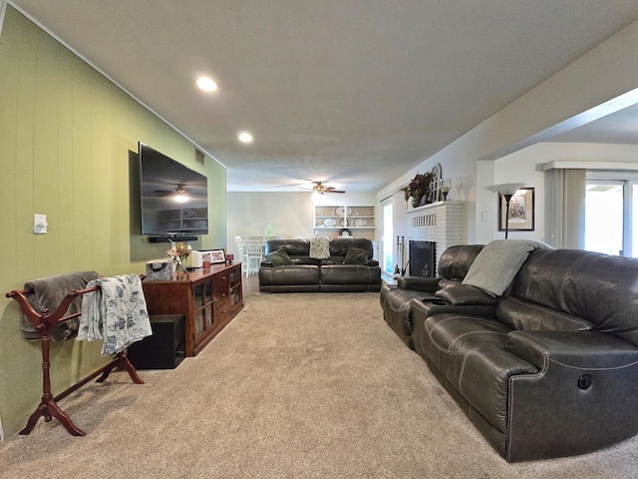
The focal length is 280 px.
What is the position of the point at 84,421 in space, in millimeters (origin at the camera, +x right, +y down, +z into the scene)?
(-1371, 1063, 1622)

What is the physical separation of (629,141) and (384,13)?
4.70 metres

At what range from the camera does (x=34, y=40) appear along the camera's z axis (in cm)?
170

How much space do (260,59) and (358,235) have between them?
747 cm

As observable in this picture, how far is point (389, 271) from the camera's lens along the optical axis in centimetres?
793

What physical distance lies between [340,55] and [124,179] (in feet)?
7.04

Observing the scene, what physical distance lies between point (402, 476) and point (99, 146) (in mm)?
2953

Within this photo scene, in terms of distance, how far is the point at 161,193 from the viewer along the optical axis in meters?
2.89

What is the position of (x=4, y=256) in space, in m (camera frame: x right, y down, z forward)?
(-1.72, 0.10, 1.51)

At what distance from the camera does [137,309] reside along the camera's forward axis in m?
1.91

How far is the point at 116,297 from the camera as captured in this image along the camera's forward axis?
1.75 m

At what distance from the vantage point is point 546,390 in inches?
49.1

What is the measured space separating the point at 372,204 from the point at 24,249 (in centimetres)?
842

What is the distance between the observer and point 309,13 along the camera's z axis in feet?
5.43

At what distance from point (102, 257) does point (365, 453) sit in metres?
2.35

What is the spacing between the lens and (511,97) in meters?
2.72

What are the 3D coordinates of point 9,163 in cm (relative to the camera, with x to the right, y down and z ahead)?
(-173, -43, 155)

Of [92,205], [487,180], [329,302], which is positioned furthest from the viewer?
[329,302]

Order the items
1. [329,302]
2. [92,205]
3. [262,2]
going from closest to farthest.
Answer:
1. [262,2]
2. [92,205]
3. [329,302]

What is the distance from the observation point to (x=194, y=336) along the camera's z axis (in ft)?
8.36

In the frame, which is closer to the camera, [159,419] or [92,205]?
[159,419]

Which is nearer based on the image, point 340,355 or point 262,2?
point 262,2

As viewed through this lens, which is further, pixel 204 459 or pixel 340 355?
pixel 340 355
